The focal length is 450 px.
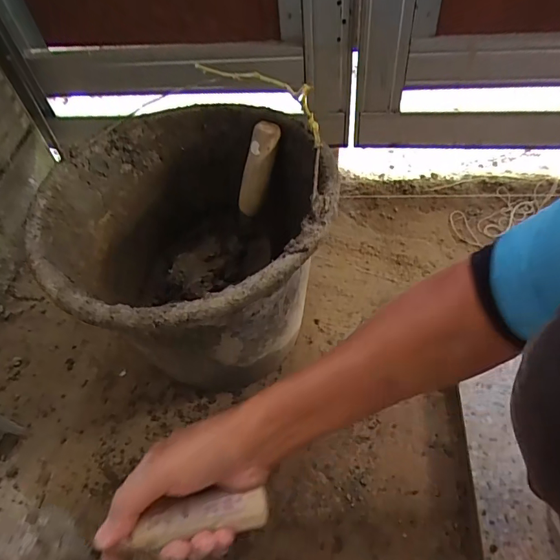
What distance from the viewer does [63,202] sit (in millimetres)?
500

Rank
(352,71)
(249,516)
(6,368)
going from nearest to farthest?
(249,516) < (6,368) < (352,71)

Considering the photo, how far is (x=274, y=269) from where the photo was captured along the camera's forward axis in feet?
1.291

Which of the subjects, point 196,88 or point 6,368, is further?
point 196,88

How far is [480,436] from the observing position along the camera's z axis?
49.9cm

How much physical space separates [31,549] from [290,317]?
1.078 feet

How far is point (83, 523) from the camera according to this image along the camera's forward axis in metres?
0.514

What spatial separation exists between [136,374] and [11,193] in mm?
397

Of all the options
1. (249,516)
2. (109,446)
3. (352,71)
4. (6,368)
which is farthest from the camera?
(352,71)

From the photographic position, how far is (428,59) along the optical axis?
2.267ft

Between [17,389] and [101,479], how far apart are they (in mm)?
197

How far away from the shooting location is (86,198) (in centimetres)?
53.6

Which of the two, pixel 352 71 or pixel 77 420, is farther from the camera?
pixel 352 71

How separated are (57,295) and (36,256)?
58mm

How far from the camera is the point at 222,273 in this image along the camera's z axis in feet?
2.008

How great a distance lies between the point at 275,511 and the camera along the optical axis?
1.657 ft

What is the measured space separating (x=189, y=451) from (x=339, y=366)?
0.451 feet

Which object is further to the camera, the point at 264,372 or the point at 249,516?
the point at 264,372

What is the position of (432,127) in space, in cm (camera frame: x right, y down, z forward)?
(26.8, -26.7, 78.2)

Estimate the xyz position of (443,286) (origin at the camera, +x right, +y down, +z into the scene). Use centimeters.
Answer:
(13.6, 0.5, 37.2)

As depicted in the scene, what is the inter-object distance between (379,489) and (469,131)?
1.984ft

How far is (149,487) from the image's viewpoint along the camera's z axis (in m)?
0.339

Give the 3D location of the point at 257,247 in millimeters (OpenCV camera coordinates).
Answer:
(-32, -45, 618)
